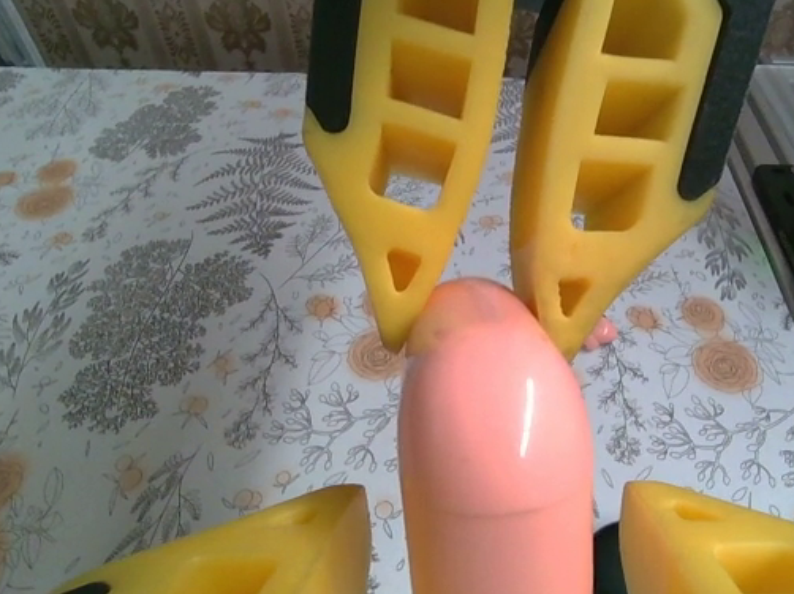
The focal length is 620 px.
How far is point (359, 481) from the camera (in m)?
0.31
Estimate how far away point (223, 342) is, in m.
0.37
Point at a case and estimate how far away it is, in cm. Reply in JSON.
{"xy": [495, 490], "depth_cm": 7.0}
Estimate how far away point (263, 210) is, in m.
0.46
